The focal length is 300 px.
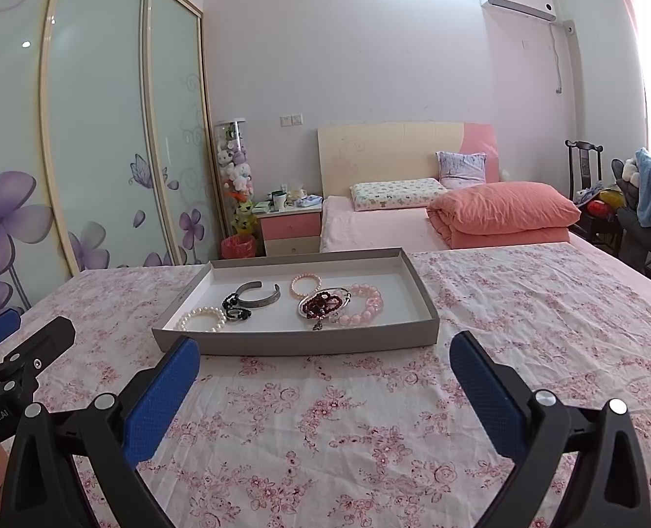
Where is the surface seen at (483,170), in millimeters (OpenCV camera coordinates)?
(1241, -727, 2059)

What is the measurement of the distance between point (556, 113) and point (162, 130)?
128.93 inches

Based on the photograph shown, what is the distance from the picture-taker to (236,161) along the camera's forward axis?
2.090m

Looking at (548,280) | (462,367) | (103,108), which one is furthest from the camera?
(103,108)

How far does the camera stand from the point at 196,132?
197.2cm

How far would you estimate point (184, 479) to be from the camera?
0.170m

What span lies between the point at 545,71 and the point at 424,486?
321.0 centimetres

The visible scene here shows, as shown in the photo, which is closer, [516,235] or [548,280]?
[548,280]

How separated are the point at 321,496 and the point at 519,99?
9.664 feet

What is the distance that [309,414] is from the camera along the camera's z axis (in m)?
0.237

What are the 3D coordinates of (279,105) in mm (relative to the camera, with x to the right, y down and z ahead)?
(-362, -1231, 2104)

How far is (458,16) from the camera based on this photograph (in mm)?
1698

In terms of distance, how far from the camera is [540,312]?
0.312 metres

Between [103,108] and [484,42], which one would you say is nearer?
[103,108]

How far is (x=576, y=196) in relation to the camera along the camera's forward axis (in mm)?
1668

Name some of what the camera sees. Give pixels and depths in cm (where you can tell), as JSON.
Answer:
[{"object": "dark red bead string", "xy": [323, 303]}, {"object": "silver cuff", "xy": [259, 294], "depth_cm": 43.9}, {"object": "bed", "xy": [423, 225], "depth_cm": 156.7}, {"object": "dark bead bracelet", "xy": [235, 308]}, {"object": "grey shallow tray", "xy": [297, 345], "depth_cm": 30.0}, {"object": "small pink bracelet", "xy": [305, 285]}]

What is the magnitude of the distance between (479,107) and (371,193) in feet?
4.203

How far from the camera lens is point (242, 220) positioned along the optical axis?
223.1 cm
